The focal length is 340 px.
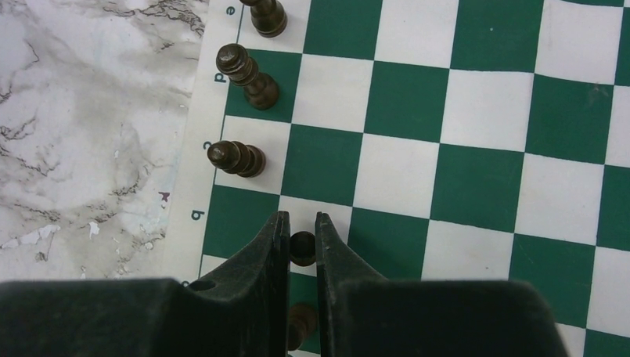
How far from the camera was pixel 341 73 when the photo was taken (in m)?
0.173

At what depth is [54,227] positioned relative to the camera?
0.636 ft

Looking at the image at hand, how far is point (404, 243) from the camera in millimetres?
164

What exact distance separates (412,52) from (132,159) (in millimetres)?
161

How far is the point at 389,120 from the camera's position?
16.8 cm

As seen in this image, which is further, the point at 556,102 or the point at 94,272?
the point at 94,272

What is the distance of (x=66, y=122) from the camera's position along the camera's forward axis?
197mm

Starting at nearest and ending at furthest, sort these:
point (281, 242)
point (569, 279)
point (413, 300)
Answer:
point (413, 300)
point (281, 242)
point (569, 279)

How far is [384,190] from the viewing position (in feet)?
0.546

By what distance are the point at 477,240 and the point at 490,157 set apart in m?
0.040

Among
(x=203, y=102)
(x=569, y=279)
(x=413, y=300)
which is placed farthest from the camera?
(x=203, y=102)

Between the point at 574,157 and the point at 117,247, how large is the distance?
0.236 metres

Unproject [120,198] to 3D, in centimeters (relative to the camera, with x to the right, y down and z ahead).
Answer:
(-10.9, 1.1, 18.9)

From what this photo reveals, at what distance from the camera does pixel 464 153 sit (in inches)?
6.37

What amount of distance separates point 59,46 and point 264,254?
20.0 cm

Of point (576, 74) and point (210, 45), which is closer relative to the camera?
point (576, 74)

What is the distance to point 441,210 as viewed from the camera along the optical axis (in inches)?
6.37

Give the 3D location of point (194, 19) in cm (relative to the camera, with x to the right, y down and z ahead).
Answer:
(-6.7, -8.8, 18.8)

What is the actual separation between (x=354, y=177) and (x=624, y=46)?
138 mm

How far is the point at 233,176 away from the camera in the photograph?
17.8 centimetres

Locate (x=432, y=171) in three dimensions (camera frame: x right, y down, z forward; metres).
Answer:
(0.057, -0.004, 0.164)

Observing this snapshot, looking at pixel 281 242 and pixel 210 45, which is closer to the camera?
pixel 281 242

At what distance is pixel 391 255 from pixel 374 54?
0.329 ft
